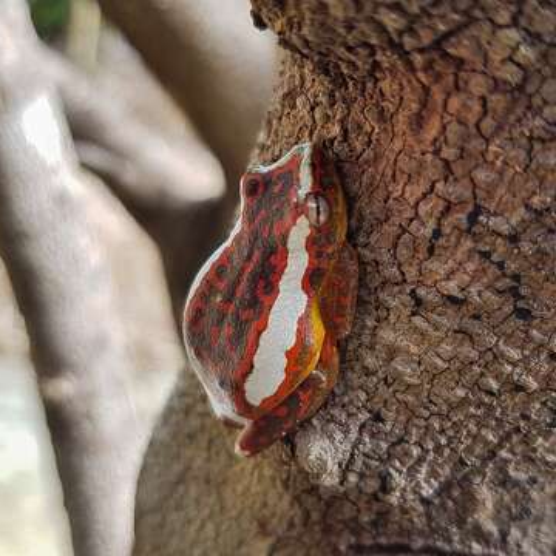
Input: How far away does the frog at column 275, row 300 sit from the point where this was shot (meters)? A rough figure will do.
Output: The frog at column 275, row 300 sits about 0.12 meters away.
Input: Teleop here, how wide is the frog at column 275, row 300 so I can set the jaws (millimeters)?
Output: Somewhere near 15 millimeters.
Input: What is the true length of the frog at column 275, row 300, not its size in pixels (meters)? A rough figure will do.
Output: 0.03 meters or so.
